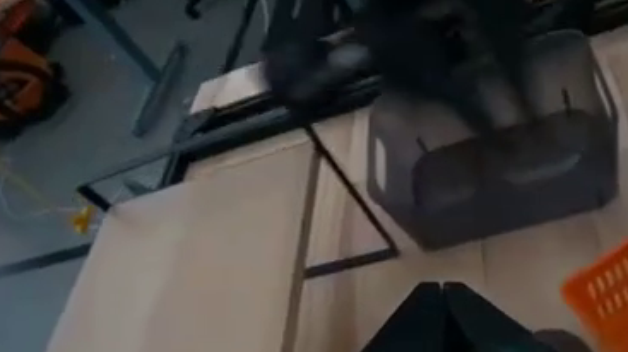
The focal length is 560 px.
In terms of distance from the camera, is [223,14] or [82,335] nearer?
[82,335]

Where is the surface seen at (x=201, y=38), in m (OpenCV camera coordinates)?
(-0.644, -0.800, 3.452)

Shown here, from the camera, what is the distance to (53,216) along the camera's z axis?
293.9 cm

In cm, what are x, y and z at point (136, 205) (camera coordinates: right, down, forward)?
(-14.7, 2.6, 49.2)

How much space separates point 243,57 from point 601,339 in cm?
281.3

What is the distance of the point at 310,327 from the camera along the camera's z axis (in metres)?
0.488

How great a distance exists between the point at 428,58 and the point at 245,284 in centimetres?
18.5

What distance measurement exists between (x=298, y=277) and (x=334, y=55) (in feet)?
0.461

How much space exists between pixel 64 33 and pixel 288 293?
16.436 feet

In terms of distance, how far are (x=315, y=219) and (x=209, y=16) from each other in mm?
3259

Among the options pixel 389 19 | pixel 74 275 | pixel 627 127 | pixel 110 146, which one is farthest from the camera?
pixel 110 146

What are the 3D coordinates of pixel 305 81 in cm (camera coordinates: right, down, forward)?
(-0.3, -4.3, 25.9)

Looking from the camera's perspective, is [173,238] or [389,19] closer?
[389,19]

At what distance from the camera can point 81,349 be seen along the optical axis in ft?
1.308

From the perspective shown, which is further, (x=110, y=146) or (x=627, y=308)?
(x=110, y=146)

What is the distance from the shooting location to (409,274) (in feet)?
1.549

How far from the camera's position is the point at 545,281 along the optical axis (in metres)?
0.403

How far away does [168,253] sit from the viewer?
42.2cm

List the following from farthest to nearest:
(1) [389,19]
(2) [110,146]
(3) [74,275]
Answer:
1. (2) [110,146]
2. (3) [74,275]
3. (1) [389,19]

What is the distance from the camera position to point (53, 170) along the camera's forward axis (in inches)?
130.39

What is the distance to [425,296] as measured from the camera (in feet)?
0.313

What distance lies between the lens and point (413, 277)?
1.536ft

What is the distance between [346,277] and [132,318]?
0.623 ft
